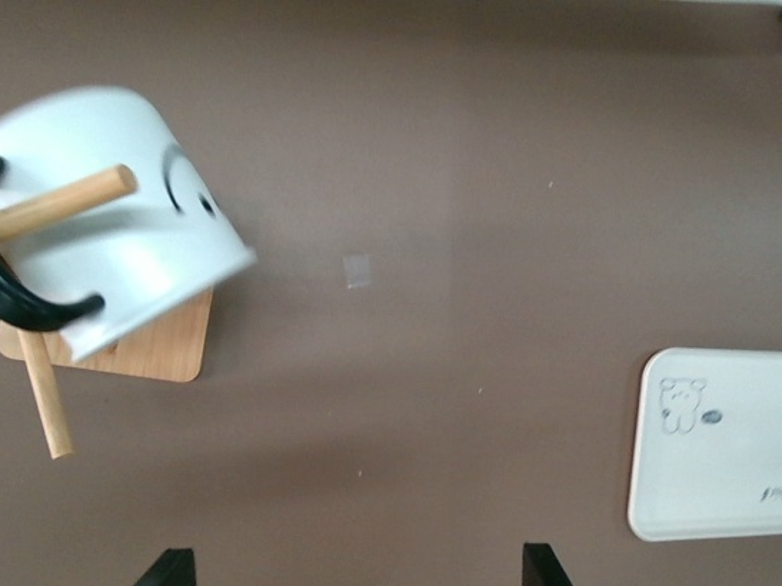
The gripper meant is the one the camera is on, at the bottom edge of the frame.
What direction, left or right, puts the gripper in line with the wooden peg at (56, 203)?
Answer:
Left
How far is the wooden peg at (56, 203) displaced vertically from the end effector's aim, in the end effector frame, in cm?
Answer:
10.7 centimetres up
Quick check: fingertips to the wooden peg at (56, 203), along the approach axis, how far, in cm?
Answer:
1.9 centimetres
